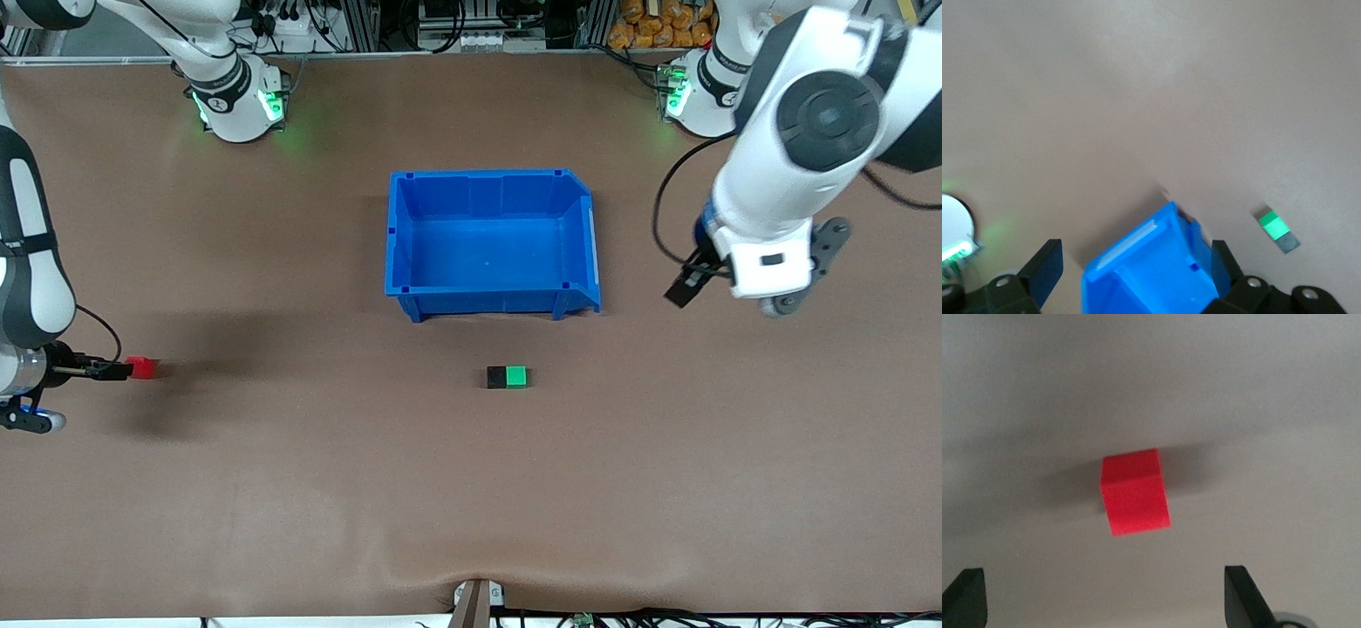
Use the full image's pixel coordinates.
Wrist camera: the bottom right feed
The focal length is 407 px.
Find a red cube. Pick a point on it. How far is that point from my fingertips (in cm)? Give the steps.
Where the fingertips would meet: at (1106, 573), depth ≈ 16.4 cm
Red cube: at (1136, 492), depth ≈ 22.6 cm
Ahead = object depth - fingertip depth = 22.6 - 16.4 = 6.2 cm
Right of the fingertips ≈ 1.3 cm
Down from the fingertips ≈ -2.3 cm
Straight-line distance = √(ahead² + right² + down²) = √(6.2² + 1.3² + (-2.3)²) = 6.7 cm
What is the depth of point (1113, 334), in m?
0.23
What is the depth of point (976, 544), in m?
0.28
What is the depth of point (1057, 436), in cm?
24.9
